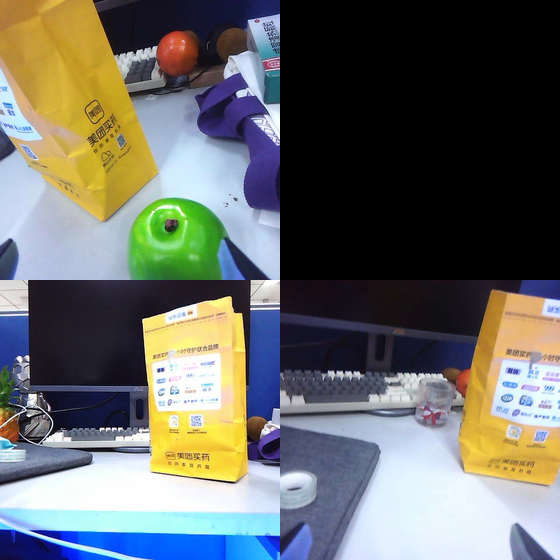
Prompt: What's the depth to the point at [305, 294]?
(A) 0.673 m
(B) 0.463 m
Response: (B)

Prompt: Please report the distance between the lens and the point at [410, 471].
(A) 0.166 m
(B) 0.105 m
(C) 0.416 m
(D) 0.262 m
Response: (C)

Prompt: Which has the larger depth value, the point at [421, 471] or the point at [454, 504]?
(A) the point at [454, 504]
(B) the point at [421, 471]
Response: (B)

